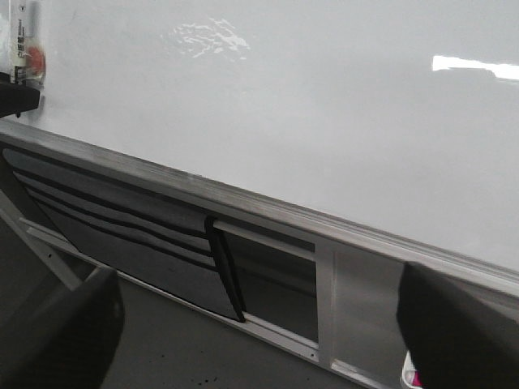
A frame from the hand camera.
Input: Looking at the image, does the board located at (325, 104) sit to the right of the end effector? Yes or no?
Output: yes
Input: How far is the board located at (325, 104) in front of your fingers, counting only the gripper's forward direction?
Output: Roughly 0.205 metres.
